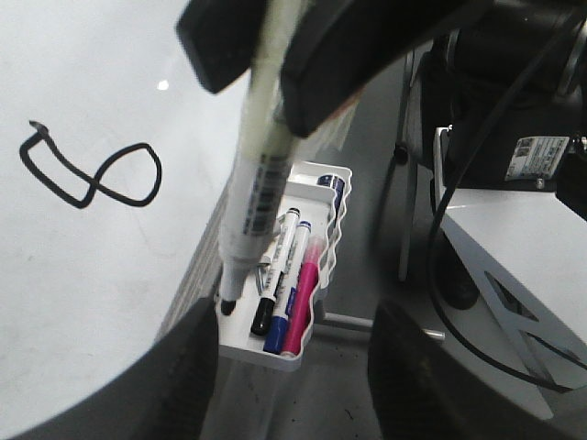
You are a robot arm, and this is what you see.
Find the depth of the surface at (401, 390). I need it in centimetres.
8.9 cm
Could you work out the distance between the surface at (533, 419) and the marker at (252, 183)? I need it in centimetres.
7.4 cm
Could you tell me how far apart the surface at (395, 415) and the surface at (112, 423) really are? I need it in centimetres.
5.6 cm
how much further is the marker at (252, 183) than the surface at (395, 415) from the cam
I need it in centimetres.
2.1 cm
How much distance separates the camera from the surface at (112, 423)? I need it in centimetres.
6.2 cm
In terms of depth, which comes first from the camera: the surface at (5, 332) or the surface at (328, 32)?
the surface at (328, 32)
